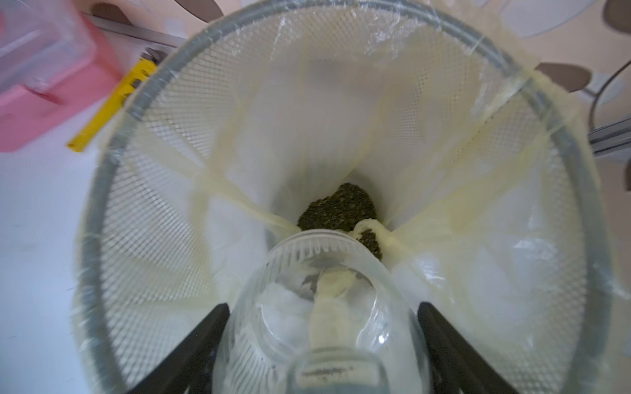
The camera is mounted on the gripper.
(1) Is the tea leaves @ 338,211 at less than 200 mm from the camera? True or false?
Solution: False.
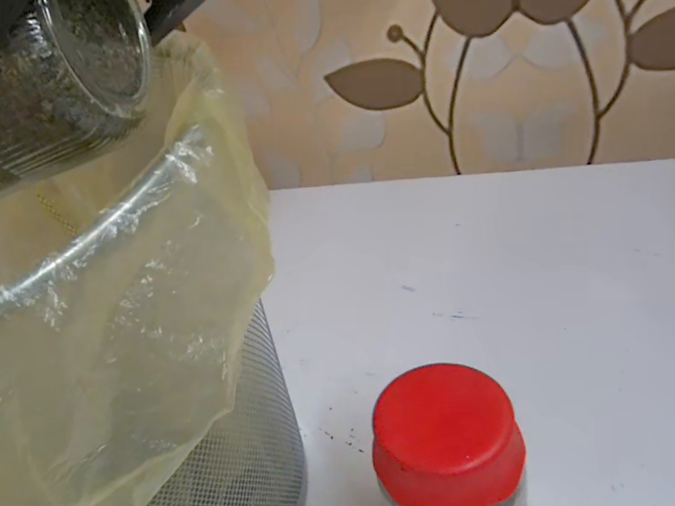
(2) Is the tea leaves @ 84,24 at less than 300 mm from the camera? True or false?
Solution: True.
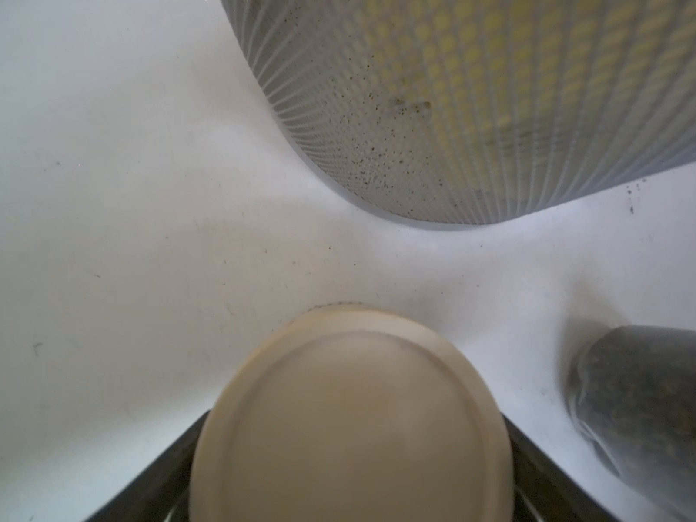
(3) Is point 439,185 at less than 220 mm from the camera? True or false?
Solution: True.
